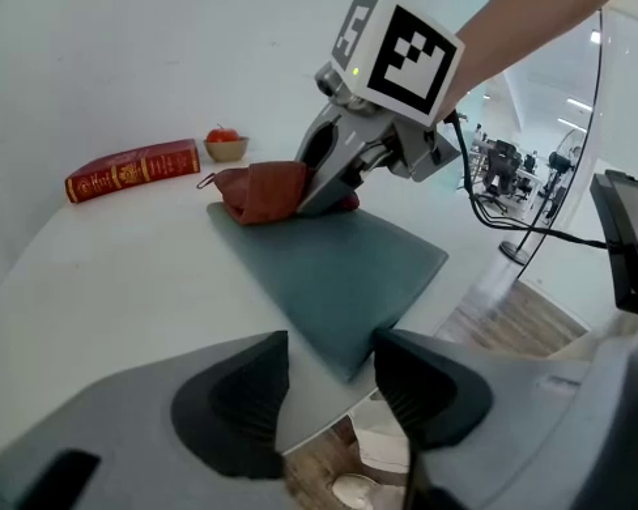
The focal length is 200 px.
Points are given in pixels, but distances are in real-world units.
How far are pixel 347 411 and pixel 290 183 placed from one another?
0.168 m

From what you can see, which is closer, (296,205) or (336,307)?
(336,307)

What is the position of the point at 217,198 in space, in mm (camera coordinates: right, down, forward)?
(-149, -82, 264)

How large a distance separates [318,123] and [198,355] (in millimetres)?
213

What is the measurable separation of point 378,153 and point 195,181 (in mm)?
330

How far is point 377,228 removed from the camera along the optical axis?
192mm

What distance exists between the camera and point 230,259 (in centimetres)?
16.8

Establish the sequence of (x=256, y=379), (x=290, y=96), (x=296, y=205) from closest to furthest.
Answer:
(x=256, y=379)
(x=296, y=205)
(x=290, y=96)

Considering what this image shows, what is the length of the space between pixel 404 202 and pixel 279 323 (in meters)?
0.285

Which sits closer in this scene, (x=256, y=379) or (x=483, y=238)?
(x=256, y=379)

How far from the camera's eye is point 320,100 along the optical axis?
54.3cm

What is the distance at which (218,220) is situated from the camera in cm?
21.1

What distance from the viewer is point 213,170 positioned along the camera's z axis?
14.37 inches

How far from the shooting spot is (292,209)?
185 mm

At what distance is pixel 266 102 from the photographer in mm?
468

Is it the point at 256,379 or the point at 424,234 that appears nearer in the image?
the point at 256,379

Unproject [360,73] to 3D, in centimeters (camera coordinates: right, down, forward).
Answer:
(2.2, -9.7, 8.0)

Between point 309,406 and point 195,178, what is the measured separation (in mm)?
399

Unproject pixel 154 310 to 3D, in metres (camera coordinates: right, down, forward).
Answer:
(-0.118, 0.042, 0.118)

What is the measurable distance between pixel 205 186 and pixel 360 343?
0.329m

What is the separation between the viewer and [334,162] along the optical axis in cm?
15.1

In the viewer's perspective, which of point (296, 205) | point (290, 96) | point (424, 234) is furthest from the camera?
point (290, 96)

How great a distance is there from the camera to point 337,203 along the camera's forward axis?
0.210m
